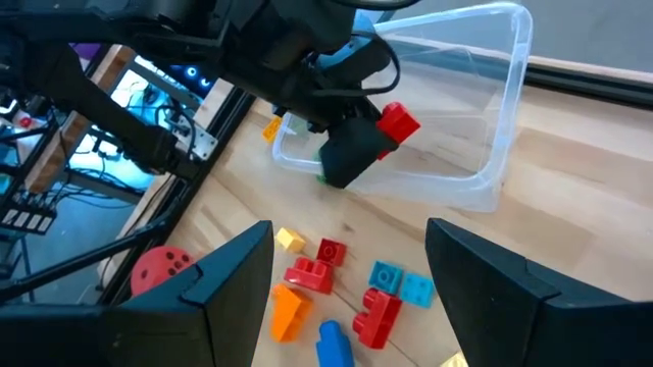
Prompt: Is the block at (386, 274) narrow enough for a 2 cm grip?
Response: nope

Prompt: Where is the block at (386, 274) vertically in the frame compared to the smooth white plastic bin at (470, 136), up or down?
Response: down

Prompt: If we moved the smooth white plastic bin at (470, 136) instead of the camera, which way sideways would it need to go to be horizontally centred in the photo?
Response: left

